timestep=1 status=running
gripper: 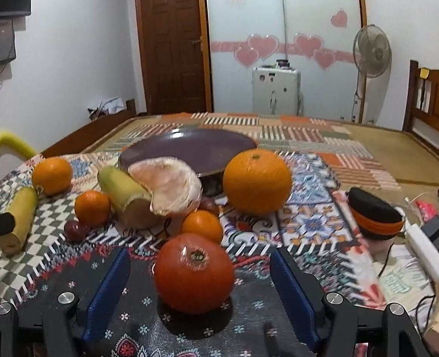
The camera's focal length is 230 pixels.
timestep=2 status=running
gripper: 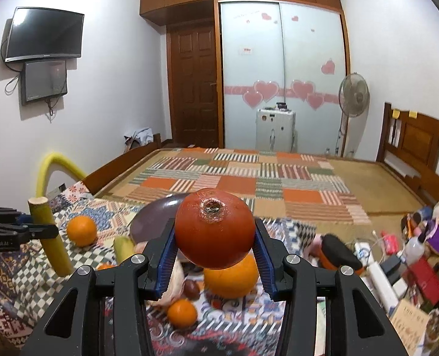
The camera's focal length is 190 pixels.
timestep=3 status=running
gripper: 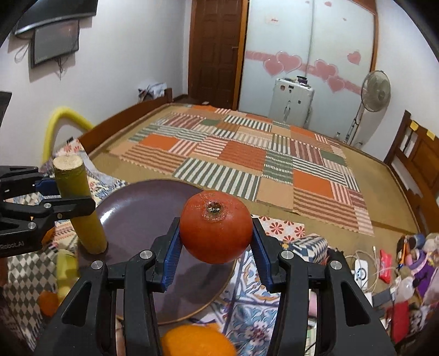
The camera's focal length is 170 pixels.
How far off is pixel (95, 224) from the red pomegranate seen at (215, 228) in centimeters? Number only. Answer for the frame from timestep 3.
13.3
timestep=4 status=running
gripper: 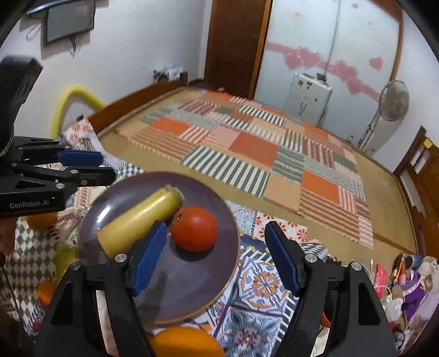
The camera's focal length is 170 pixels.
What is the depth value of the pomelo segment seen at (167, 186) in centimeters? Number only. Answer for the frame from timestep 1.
19.5
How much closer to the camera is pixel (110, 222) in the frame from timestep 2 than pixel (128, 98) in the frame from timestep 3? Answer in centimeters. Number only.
112.5
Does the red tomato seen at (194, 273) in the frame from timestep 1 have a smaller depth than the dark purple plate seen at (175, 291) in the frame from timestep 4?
Yes
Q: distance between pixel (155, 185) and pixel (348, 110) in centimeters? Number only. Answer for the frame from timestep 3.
210.6
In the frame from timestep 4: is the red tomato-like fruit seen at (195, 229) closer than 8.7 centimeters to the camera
No
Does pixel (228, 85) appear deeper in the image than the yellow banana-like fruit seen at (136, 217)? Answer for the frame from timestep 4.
Yes
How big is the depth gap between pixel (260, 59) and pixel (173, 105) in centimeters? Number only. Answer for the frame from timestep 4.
51.4
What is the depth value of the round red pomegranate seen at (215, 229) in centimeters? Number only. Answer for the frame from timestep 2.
9.0
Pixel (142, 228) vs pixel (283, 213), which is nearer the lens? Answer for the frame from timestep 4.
pixel (142, 228)
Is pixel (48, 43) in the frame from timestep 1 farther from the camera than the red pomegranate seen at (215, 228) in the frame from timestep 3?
Yes
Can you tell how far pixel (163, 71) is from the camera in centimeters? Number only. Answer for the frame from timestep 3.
183.6
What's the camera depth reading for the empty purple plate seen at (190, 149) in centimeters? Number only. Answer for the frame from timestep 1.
36.2
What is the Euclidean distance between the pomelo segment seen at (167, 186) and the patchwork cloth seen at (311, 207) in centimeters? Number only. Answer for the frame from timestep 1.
14.6
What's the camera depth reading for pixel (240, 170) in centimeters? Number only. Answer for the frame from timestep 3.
61.5
